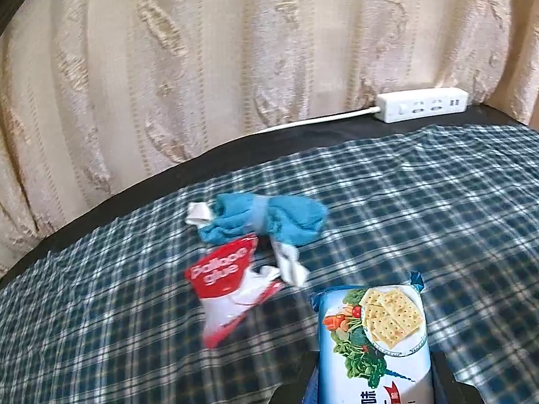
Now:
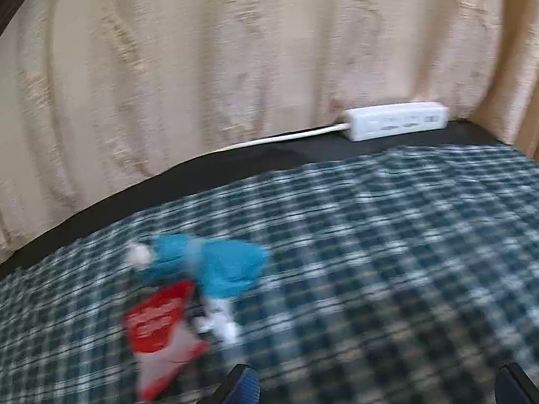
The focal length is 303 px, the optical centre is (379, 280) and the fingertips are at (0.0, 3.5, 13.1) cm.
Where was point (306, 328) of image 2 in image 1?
[370, 271]
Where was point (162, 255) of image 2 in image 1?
[225, 211]
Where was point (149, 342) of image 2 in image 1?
[216, 288]
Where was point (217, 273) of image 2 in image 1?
[286, 221]
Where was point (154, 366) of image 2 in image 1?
[219, 313]
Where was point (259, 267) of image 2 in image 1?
[320, 222]
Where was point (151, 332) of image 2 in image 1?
[217, 280]
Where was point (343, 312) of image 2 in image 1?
[403, 257]
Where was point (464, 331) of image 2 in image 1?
[512, 270]
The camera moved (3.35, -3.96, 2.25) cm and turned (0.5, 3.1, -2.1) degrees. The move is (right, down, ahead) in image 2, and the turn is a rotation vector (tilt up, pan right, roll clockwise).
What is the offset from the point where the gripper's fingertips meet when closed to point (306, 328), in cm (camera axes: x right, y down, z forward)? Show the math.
In image 1: (370, 271)
Lens distortion: small
Without the rotation = (370, 271) rotated by (-0.5, -3.1, 2.1) degrees = (354, 273)
Disparity in y = 273 - 328 = -55 px
Pixels from centre = 273 - 280 = -7 px
Depth = (focal length · move down - pixels from centre · move ahead) / disparity = (303 · (-3.96) - (-7) · 2.25) / (-55) = (-1199.88 - (-15.75)) / (-55) = -1184.13 / (-55) = 21.5 cm
Right of the camera ≈ -5.3 cm
Down from the camera ≈ 3.5 cm
From the fingertips = (right, down, depth) - fingertips = (-5.3, 3.5, 21.5) - (0.0, 3.5, 13.1) = (-5.3, 0.0, 8.4) cm
Would the fingertips close on that exact spot? no
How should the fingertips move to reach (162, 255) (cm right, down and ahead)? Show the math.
In image 1: (225, 211)
Lens distortion: too large to triangulate
Estimated depth ≈ 18.9 cm
Right of the camera ≈ -16.7 cm
Down from the camera ≈ -2.0 cm
From the fingertips = (right, down, depth) - fingertips = (-16.7, -2.0, 18.9) - (0.0, 3.5, 13.1) = (-16.7, -5.5, 5.8) cm
Would the fingertips close on that exact spot? no
